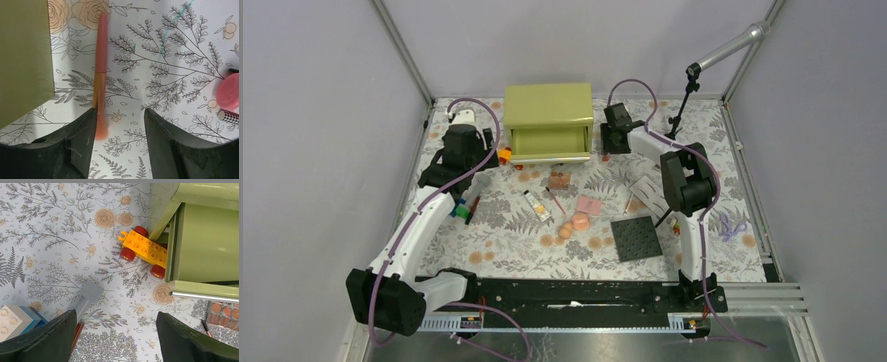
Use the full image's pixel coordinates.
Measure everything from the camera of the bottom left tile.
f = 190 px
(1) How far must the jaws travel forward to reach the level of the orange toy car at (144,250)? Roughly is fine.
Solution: 8 inches
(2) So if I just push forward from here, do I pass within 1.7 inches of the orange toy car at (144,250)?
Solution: no
